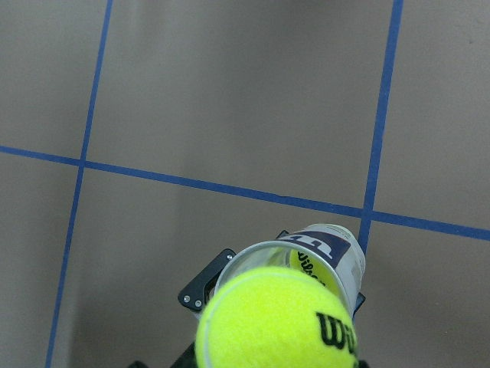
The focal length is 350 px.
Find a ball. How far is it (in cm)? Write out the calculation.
Position in the image: (272, 317)
Opposite edges: (200, 317), (349, 317)
Apparent size = 349 - 200 = 149 px
Physical size ≈ 5.4 cm
Distance from the camera = focal length · physical size / apparent size = 350 · 5.4 / 149 = 12.7 cm
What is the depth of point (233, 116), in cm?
43.8
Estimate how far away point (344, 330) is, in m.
0.123
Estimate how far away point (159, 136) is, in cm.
47.5
